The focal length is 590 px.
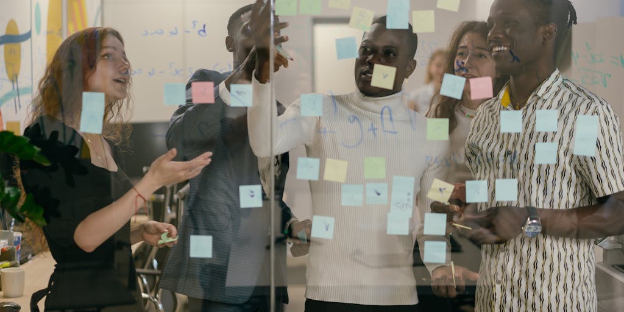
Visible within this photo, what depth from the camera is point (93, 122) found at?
199 centimetres

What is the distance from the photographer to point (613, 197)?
182 cm

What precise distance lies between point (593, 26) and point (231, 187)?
1.39 metres

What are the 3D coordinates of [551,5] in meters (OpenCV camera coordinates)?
(0.82, -0.52, 2.03)

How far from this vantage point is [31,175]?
1946mm

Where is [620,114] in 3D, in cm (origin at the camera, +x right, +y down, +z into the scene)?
(107, -14, 205)

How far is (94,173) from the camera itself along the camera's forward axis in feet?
6.51

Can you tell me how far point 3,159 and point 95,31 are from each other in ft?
1.72

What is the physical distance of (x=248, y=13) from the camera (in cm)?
204

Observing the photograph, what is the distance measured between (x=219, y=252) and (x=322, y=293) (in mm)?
386

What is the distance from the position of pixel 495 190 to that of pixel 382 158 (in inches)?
15.7

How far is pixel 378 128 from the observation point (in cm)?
203

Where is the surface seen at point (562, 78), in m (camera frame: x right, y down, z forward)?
(0.84, -0.26, 1.99)

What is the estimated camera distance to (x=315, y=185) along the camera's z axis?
205 centimetres

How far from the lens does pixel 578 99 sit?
1941 millimetres

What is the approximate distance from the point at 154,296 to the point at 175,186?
398mm

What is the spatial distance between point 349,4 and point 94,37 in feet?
2.87

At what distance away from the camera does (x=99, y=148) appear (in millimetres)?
1995
